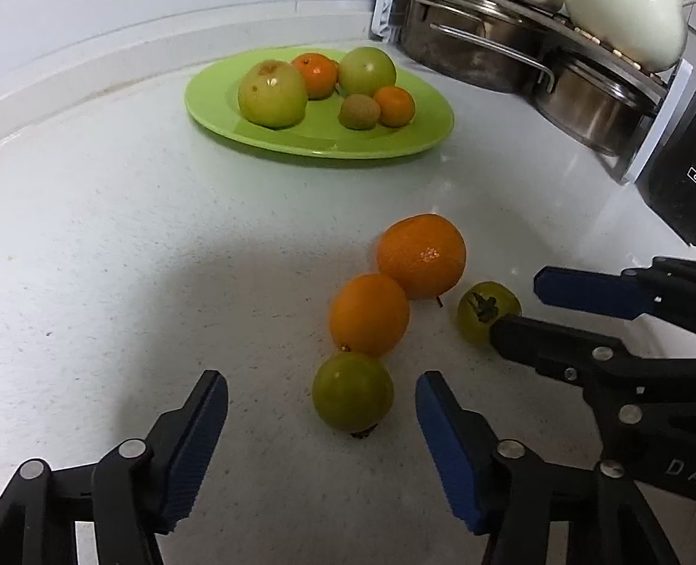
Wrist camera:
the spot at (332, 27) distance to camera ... 40.8 cm.
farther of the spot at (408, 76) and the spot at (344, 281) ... The spot at (408, 76).
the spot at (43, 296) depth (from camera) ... 13.8 cm.
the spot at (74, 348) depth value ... 12.7 cm.
